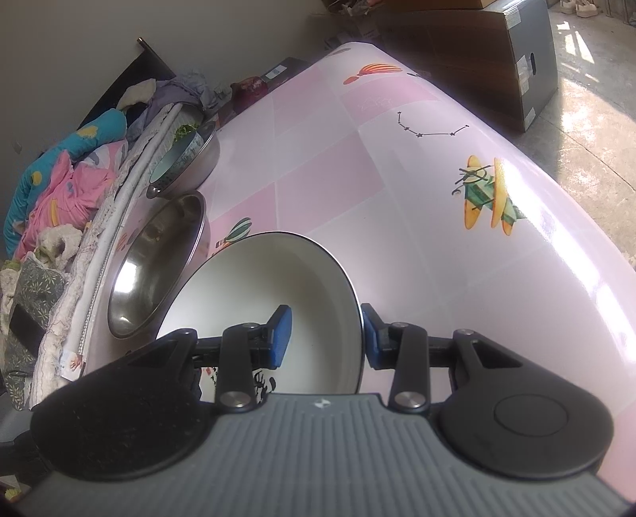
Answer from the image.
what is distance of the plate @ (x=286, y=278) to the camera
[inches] About 7.1in.
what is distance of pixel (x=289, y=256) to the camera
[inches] About 7.1in.
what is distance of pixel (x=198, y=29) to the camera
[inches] About 54.9in.
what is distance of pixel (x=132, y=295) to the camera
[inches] About 13.4in.
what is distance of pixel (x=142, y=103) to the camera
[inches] About 56.6in.
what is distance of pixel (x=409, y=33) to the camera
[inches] About 32.1in.
